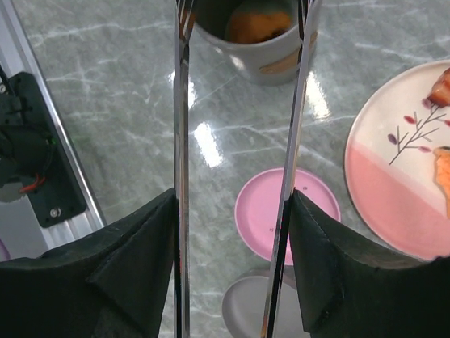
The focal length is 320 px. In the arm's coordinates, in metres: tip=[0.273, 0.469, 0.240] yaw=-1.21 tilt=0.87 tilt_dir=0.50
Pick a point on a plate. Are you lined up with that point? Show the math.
Plate: at (397, 133)
Spot straight below the gripper: (271, 170)
Gap right in the image: about 0.131 m
Gap up in the image: about 0.038 m
Image right, in the arm's axes = (cos(yaw), sin(yaw)) = (cos(-1.21), sin(-1.21)) = (0.353, -0.936)
Image up, in the arm's axes = (-sin(yaw), cos(yaw)) = (0.936, 0.353)
Move = gap right * image right + gap up * image up = 0.131 * (0.353, -0.936) + 0.038 * (0.936, 0.353) = (0.082, -0.109) m
New position = tip + move = (0.273, 0.469) + (0.082, -0.109) = (0.355, 0.360) m
Distance to move = sqrt(0.082^2 + (-0.109)^2) = 0.136 m
Lined up (within 0.02 m)? 0.136 >= 0.02, so no
